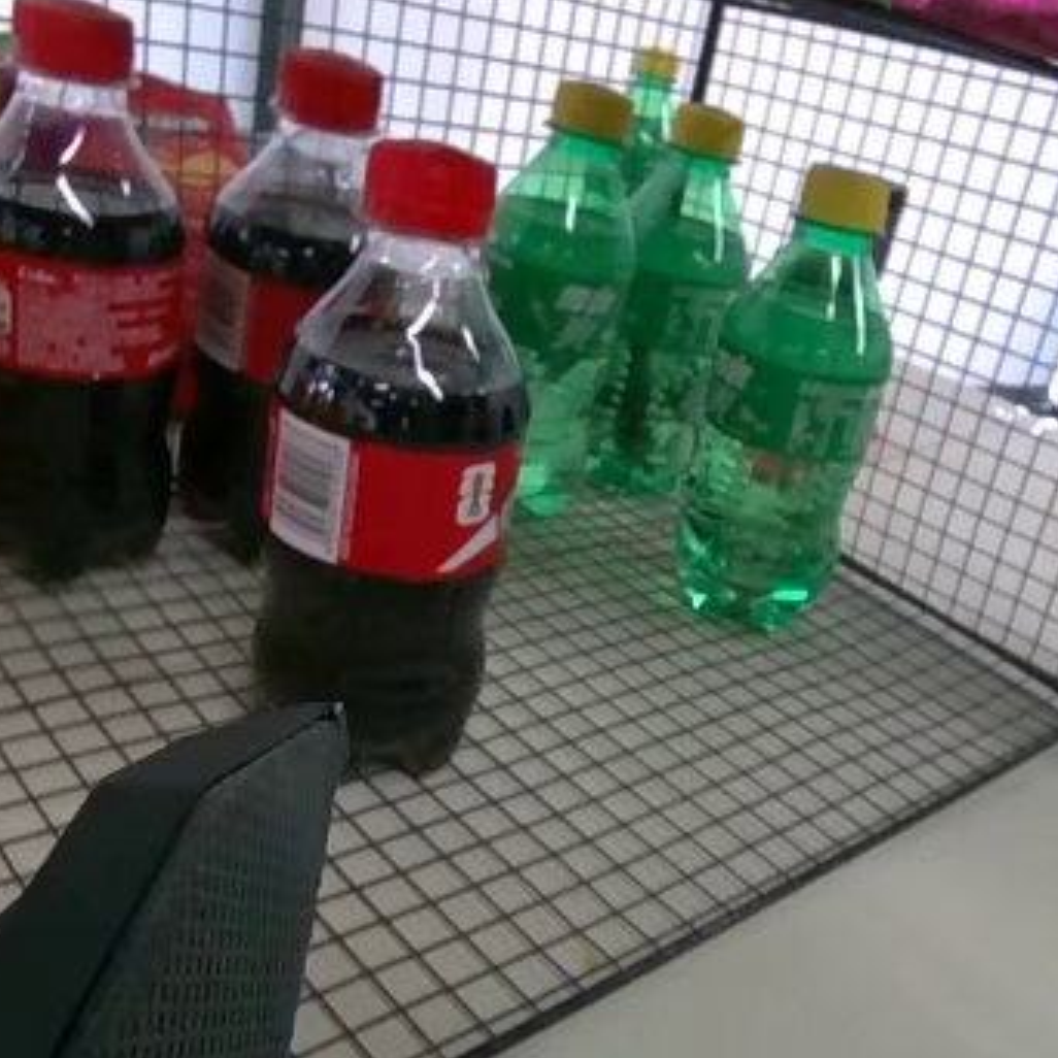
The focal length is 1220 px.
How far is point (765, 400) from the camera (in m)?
0.40
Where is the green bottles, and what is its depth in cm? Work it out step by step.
Location: (784, 391)
Edge pixels: (734, 622), (853, 170)
Size in the image = sqrt((853 - 734)^2 + (622 - 170)^2) = 467 px
Real size ≈ 15.7 cm
Depth = focal length * real size / size in the image = 1220 * 15.7 / 467 = 41.0 cm
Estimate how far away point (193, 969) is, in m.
0.07
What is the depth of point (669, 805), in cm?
34.1
